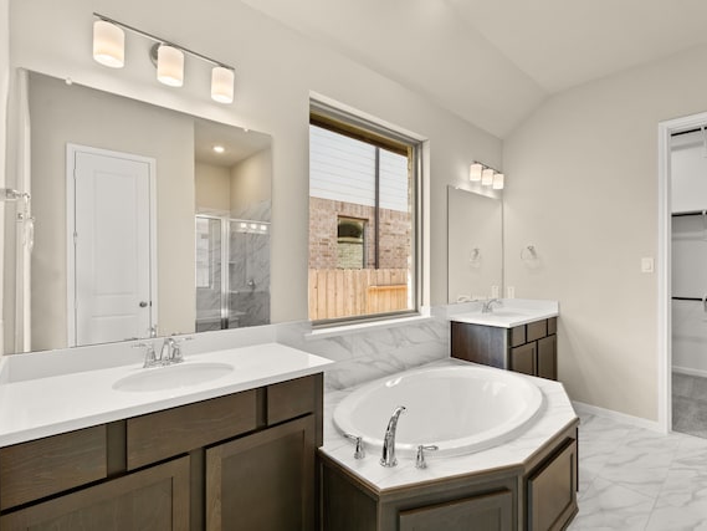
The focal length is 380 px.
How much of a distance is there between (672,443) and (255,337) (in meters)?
2.93

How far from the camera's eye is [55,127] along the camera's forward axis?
1472 millimetres

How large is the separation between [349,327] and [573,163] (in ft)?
7.91

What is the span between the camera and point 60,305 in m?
1.47

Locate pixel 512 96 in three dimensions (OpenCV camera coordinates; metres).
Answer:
(1.35, -1.43, 3.16)

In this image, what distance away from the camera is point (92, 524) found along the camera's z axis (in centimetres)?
110

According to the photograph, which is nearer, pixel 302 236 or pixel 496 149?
pixel 302 236

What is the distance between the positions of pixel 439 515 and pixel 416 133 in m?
2.39

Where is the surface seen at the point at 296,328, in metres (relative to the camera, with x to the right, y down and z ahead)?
(-0.31, 0.35, 2.10)

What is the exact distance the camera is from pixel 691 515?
1.83 m

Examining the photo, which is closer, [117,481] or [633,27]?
[117,481]

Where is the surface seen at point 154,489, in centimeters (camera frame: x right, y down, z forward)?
(-61, 68, 119)

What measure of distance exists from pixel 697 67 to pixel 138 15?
3.46 m

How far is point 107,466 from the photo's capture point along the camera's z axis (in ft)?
3.67

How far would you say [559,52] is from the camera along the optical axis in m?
2.72

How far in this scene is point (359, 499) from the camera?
1.37 metres

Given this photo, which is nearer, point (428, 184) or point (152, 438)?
point (152, 438)

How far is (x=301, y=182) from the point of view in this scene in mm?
2162

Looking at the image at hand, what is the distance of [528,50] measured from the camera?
2.70 metres

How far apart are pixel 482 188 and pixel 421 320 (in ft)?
4.68

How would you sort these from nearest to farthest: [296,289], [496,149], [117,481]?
[117,481] → [296,289] → [496,149]

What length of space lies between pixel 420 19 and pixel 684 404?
12.4ft

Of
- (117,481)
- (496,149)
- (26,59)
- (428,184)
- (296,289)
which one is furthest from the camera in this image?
(496,149)
